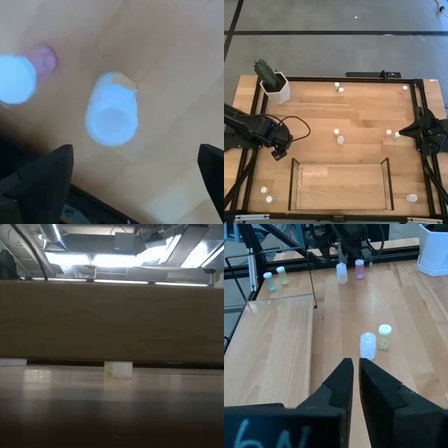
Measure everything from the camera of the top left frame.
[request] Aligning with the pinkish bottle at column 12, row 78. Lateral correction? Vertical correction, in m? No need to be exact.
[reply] Correction is 0.07 m to the left and 0.03 m up.
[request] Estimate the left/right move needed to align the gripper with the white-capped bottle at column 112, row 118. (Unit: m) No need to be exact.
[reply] It's 0.01 m to the left.
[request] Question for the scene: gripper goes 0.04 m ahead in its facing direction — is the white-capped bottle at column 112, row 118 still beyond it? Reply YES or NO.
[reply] NO
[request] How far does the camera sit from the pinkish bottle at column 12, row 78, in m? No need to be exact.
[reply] 0.12 m from the camera.
